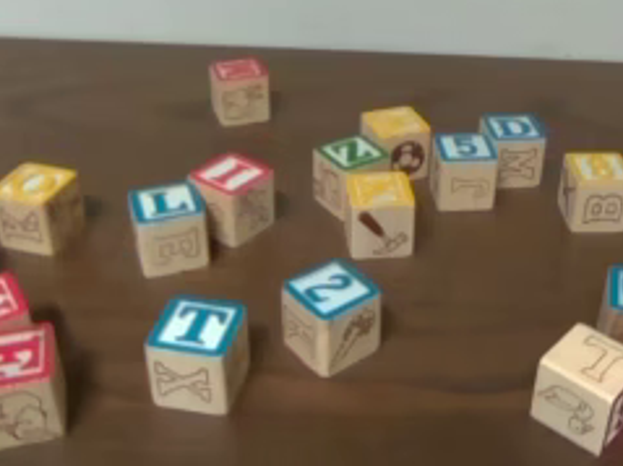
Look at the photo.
Is the ball block at 196,342's width bigger than 6 centimetres? No
Along the viewing direction, how far away is the ball block at 196,342 (centimeters)? It's 30.6 centimetres away.
